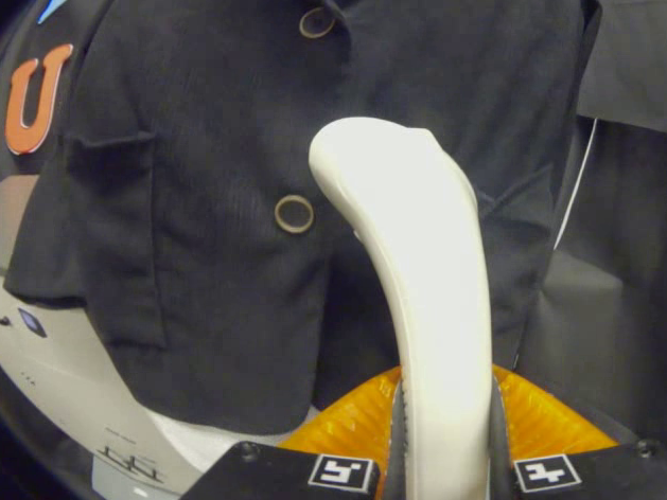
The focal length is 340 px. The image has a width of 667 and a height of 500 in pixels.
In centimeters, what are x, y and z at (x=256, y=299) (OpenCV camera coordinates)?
(-4.3, 3.0, 18.0)

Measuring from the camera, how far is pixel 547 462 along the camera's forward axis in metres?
0.055

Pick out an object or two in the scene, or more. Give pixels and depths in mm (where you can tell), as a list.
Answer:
- garment steamer [427,272]: 109 mm
- thin white cord [576,176]
- grey-white appliance [39,345]
- dark short-sleeved jacket [231,165]: 156 mm

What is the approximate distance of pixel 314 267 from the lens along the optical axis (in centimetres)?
17.9

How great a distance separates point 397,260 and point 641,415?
2.479 feet

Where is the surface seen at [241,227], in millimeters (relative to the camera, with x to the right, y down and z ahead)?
(-47, -12, 165)

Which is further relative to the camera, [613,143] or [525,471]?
[613,143]

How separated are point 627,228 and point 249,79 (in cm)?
72.3

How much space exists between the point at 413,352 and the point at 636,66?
726mm

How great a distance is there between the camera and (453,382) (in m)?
0.099

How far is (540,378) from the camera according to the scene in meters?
0.703

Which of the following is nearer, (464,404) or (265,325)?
(464,404)

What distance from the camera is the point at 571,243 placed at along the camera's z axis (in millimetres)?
658

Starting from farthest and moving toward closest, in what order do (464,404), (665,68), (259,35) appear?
(665,68)
(259,35)
(464,404)

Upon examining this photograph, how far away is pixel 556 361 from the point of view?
2.175ft

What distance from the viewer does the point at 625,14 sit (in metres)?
0.339

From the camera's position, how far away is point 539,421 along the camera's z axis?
0.081 meters

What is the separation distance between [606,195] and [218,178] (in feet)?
2.461
